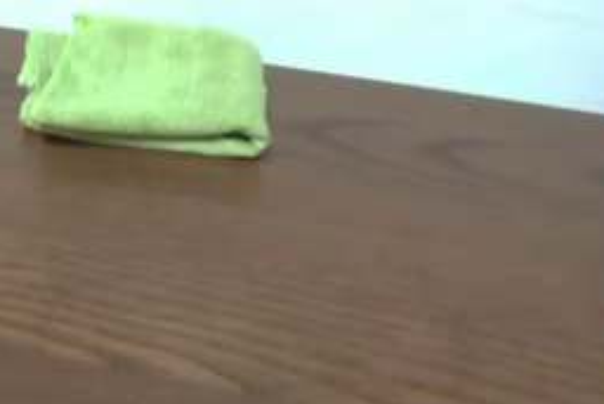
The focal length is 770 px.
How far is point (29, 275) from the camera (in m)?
0.38
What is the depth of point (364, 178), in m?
0.47
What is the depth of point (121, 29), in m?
0.50
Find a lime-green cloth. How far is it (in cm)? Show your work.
Location: (140, 83)
Edge pixels: (22, 70), (264, 97)
Size in the image = √((264 − 22)² + (97 − 70)²) = 244 px
Real size ≈ 15.6 cm
Depth = focal length × real size / size in the image = 770 × 15.6 / 244 = 49.2 cm
